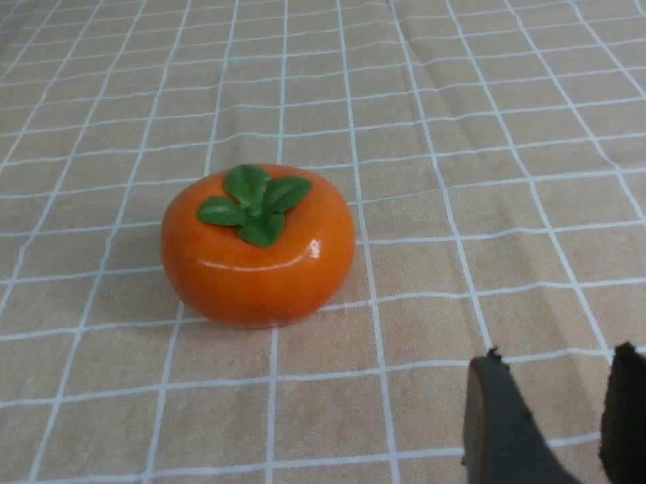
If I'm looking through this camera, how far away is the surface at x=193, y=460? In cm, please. 24.2 cm
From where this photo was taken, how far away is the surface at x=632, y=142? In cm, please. 36.6 cm
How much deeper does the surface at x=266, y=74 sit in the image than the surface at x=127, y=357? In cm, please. 19.7 cm
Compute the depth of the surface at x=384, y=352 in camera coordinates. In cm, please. 27.2 cm
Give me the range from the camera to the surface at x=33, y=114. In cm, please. 47.0 cm
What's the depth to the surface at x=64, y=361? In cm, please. 28.6 cm
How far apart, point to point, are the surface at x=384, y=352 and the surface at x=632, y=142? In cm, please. 21.2 cm
